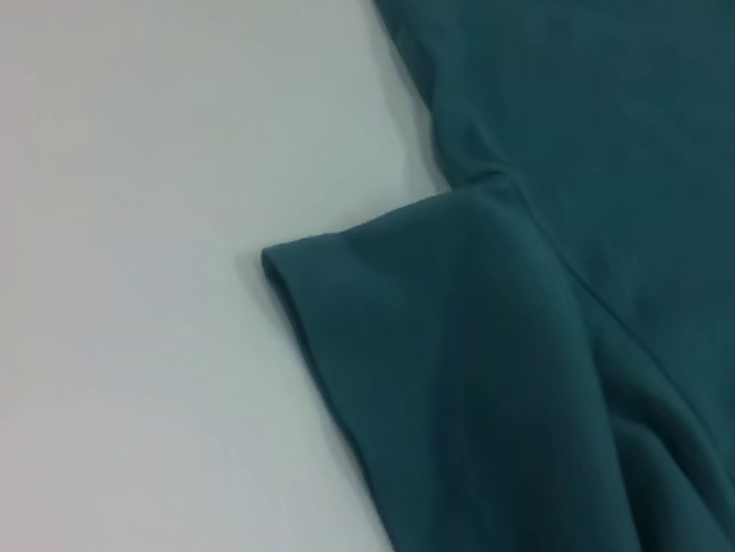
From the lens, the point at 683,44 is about 16.5 inches away.
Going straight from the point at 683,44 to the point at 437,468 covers 10.1 inches.
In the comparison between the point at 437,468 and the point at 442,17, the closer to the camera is the point at 437,468.
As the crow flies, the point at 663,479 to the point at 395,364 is 2.8 inches.
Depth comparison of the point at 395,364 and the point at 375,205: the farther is the point at 375,205.
